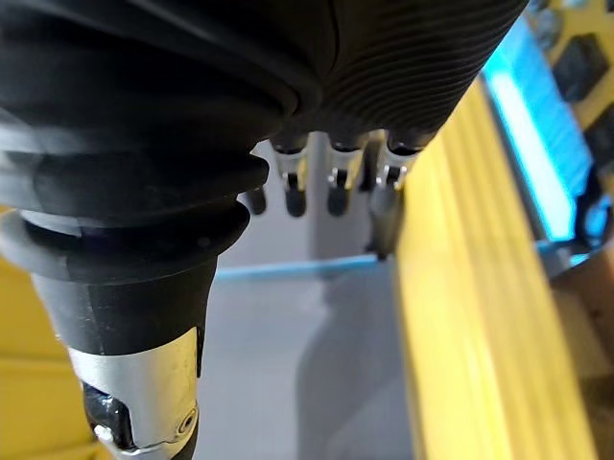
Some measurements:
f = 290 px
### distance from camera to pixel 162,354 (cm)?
8.2 centimetres

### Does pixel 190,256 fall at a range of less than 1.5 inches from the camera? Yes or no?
No

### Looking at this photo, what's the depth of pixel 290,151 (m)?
0.133 metres

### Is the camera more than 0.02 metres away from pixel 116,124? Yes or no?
Yes

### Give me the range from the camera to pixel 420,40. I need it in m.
0.061 metres

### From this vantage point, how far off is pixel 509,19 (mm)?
62 millimetres

